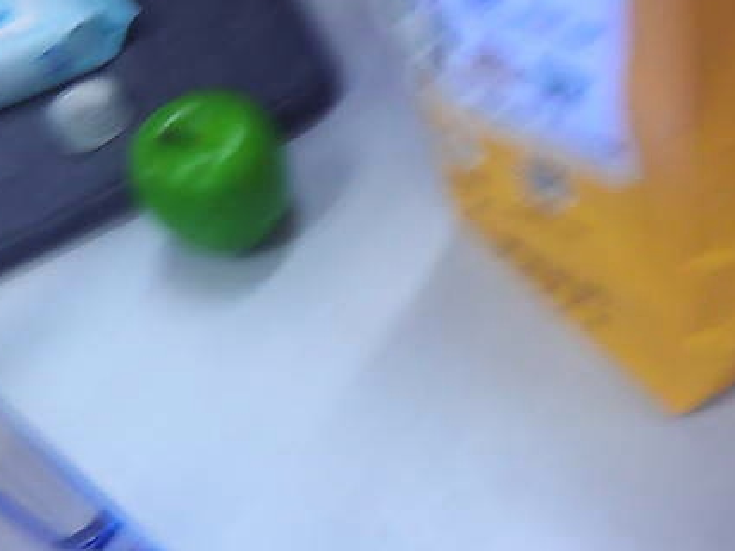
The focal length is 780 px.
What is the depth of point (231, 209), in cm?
38.8
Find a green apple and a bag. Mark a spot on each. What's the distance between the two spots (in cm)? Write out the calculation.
Green apple: at (205, 160), depth ≈ 37.9 cm
Bag: at (42, 14), depth ≈ 51.7 cm
Gap across the image ≈ 17.8 cm
Depth gap = 51.7 - 37.9 = 13.8 cm
Total distance = √(gap across the image² + depth gap²) = √(17.8² + 13.8²) = 22.5 cm
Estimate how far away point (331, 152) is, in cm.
44.9
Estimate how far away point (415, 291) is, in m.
0.378
